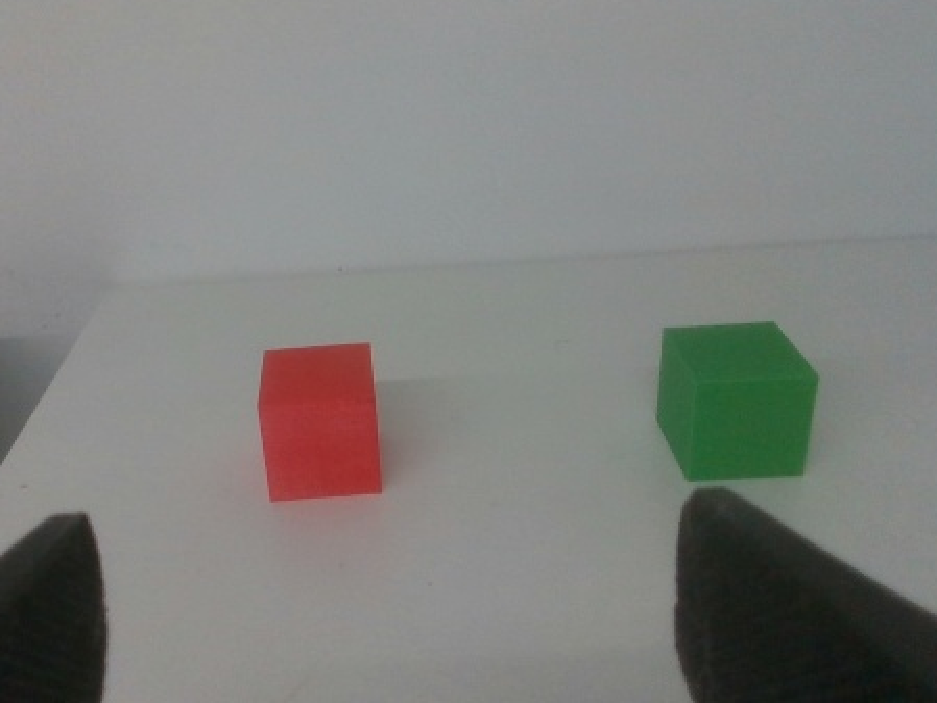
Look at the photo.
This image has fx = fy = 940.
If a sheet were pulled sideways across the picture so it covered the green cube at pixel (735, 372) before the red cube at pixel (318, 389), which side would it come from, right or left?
right
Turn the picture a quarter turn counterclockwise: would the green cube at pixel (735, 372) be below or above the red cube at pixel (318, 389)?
above
